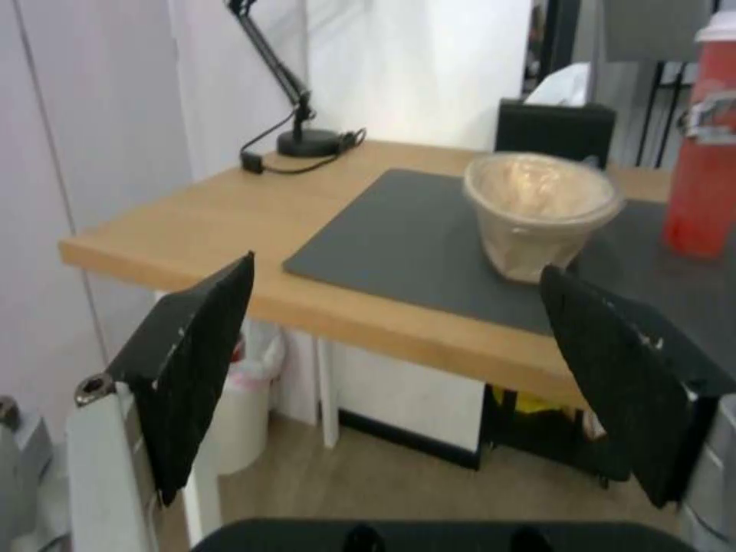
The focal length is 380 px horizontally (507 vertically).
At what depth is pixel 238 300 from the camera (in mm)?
118

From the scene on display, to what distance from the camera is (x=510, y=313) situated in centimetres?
33.0

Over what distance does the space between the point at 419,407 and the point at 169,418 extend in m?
1.164

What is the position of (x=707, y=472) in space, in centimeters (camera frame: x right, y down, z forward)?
(6.8, 2.9, 7.4)

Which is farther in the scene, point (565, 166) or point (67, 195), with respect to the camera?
point (67, 195)

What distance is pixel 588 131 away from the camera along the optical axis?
0.649m

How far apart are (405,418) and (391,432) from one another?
0.223 feet

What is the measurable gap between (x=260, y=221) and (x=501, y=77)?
0.600m

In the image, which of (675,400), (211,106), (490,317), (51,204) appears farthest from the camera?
(211,106)

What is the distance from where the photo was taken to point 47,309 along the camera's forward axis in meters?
0.787

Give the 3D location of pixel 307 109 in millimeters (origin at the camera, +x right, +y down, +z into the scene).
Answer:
(-130, -274, 807)

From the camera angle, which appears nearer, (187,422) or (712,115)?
(187,422)

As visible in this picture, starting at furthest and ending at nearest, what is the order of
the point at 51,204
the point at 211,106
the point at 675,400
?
the point at 211,106
the point at 51,204
the point at 675,400

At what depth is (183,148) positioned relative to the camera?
3.591ft

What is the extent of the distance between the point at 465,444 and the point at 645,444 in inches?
46.15

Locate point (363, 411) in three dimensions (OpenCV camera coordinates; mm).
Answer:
(-16, 341, 1268)

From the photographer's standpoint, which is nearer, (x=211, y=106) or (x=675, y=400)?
(x=675, y=400)

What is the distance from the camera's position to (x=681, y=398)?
0.249 feet

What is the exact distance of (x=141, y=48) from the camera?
0.929 meters

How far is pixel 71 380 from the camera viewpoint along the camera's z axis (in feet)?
2.813

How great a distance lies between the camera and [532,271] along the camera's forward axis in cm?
35.0

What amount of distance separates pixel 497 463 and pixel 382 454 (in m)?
0.376

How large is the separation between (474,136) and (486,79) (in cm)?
9.5
